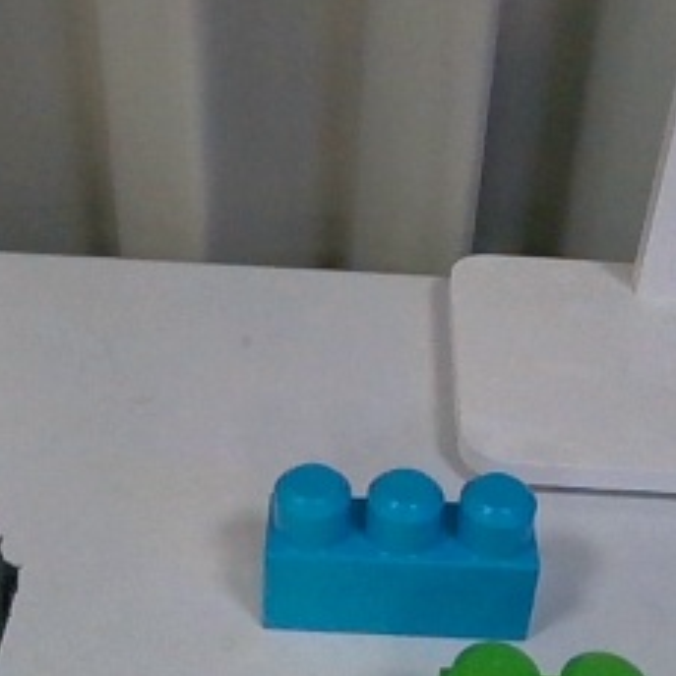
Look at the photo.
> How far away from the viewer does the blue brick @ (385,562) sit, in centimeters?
I'd say 40.2 cm.
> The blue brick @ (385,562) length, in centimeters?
Approximately 9.4 cm.
